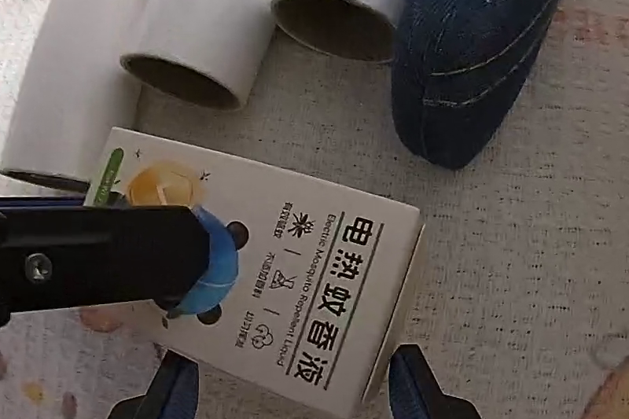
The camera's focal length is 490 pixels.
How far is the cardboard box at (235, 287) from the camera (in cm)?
11.5
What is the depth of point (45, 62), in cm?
15.1
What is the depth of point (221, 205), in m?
0.115
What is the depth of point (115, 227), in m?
0.089
